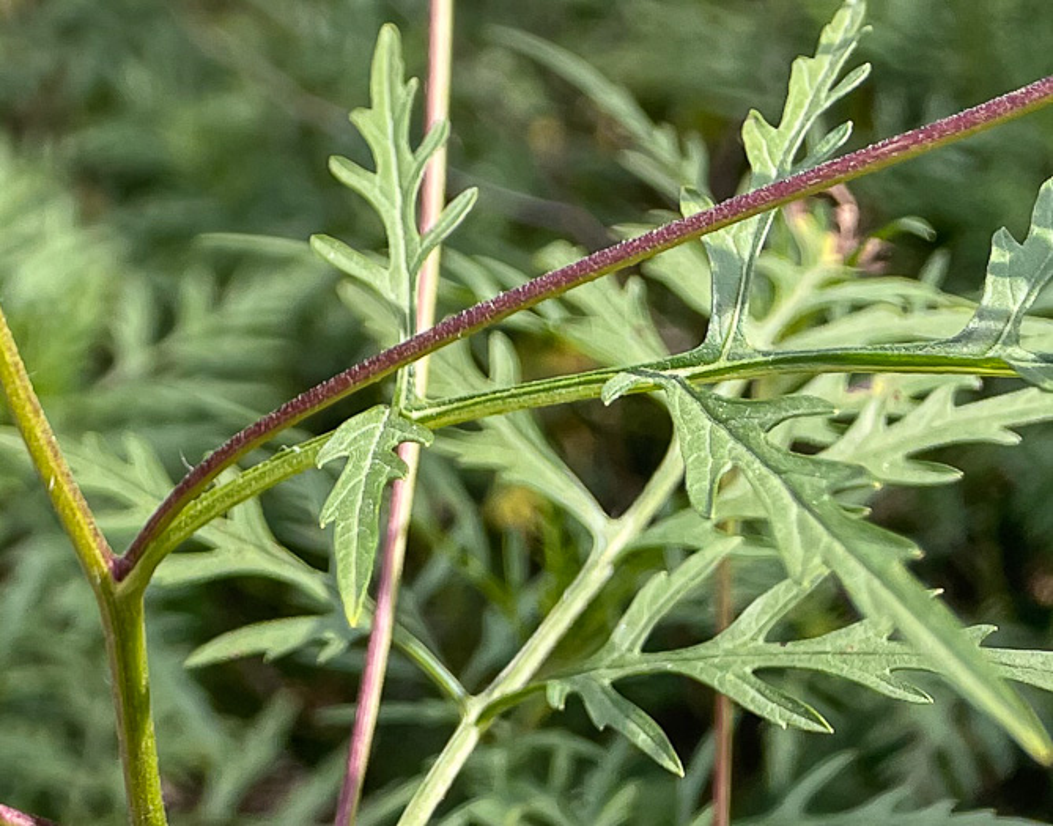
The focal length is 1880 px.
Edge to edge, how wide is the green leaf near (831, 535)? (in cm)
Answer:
The real width of the green leaf near (831, 535) is roughly 1.7 centimeters.
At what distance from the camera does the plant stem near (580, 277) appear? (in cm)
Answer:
The plant stem near (580, 277) is at a depth of 13.5 centimeters.
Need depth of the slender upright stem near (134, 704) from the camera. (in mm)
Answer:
The camera sees the slender upright stem near (134, 704) at a depth of 152 millimeters.
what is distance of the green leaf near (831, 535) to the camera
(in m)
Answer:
The range from the camera to the green leaf near (831, 535) is 0.125 meters.
